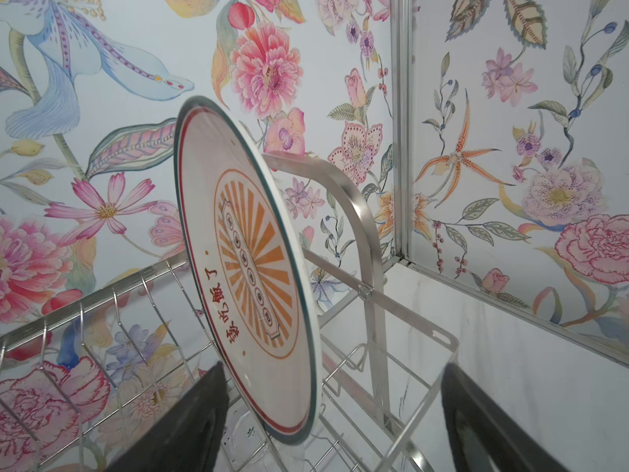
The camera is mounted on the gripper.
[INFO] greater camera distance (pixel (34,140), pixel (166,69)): Pixel (166,69).
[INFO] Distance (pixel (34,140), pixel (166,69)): 158 mm.
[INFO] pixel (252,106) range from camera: 431 mm.
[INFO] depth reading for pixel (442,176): 612 mm.
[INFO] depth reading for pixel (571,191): 430 mm.
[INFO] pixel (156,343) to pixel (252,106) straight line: 386 mm.
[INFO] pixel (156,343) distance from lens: 448 mm.
